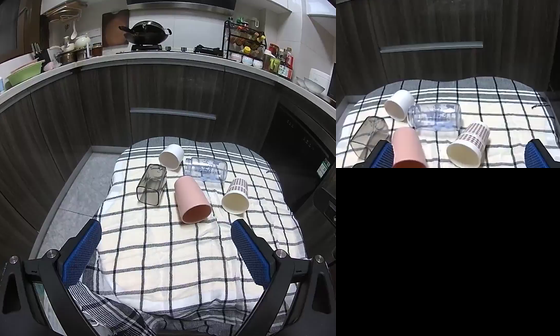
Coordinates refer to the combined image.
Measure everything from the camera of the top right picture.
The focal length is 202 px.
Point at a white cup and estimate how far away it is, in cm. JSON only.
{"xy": [399, 104], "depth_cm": 49.5}
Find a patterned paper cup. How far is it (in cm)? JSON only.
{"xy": [469, 145], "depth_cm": 36.7}
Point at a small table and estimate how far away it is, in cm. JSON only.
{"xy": [516, 125], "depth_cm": 49.0}
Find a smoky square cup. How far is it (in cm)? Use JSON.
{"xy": [369, 136], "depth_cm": 40.1}
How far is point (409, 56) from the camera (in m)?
1.120
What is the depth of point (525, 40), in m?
1.027
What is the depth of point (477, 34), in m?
1.030
